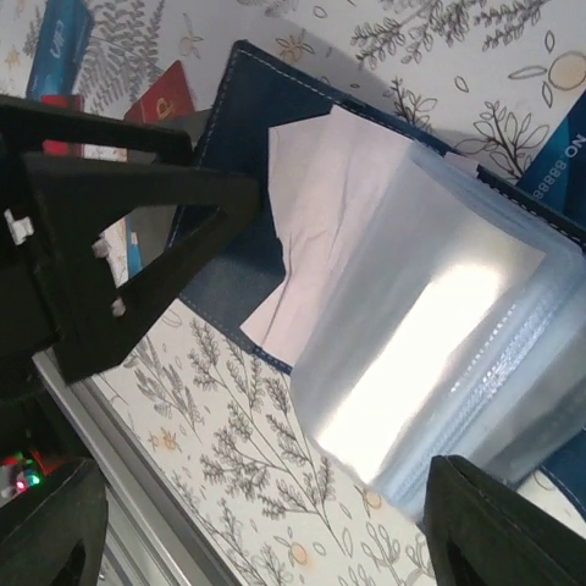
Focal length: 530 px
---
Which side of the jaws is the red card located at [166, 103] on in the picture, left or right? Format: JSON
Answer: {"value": "left"}
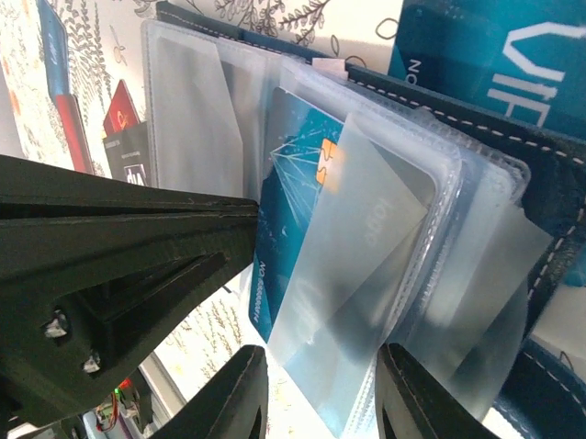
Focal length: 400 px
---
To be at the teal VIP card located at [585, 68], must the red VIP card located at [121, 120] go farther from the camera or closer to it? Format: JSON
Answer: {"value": "closer"}
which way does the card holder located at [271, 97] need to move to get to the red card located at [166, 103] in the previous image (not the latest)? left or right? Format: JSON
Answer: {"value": "left"}
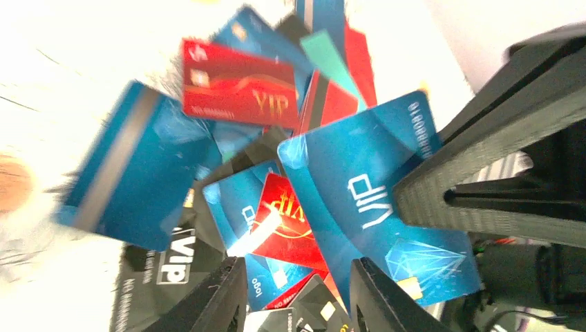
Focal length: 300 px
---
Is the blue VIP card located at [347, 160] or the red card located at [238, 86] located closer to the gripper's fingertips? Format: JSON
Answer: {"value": "blue VIP card"}
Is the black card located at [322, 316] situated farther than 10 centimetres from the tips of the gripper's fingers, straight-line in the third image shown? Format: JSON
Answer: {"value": true}
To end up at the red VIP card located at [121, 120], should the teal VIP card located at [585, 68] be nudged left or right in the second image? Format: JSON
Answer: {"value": "left"}
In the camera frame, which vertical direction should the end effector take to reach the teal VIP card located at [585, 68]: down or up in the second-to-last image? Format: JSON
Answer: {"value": "up"}
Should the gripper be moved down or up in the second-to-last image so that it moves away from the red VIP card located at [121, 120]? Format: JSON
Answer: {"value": "down"}
